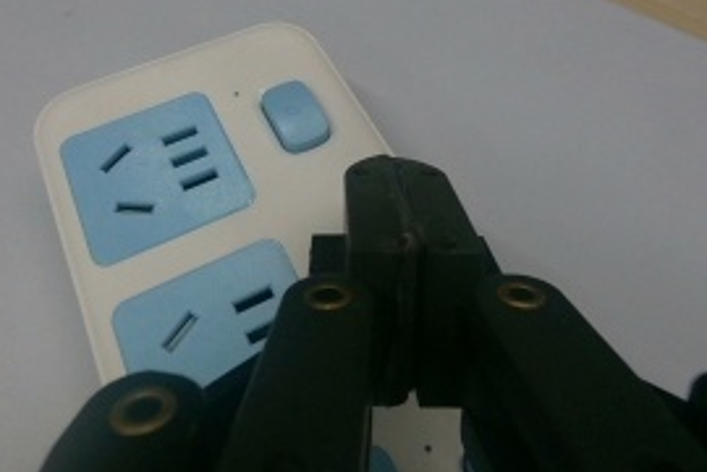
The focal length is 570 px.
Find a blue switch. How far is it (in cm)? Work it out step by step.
Pixel: (291, 108)
Edges: (272, 128), (317, 105)
Size in the image = √((317 - 272)² + (128 - 105)²) = 51 px
True size ≈ 1.1 cm
Distance = focal length × true size / size in the image = 570 × 1.1 / 51 = 12.3 cm
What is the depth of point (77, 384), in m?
0.12
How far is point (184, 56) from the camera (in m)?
0.14
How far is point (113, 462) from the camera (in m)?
0.05
